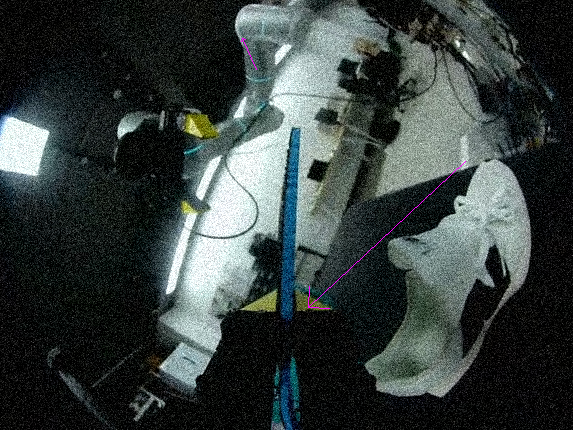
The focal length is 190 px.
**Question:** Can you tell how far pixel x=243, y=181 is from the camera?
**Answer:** 10.4 feet

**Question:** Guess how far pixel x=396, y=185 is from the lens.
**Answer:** 6.3 feet

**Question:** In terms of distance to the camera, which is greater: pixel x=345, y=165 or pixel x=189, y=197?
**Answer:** pixel x=345, y=165

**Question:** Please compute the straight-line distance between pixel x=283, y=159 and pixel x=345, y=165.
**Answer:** 3.7 feet

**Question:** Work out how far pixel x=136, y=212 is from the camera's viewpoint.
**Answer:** 7.7 feet

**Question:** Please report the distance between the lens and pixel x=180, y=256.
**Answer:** 9.4 feet

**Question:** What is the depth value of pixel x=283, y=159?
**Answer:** 10.4 feet

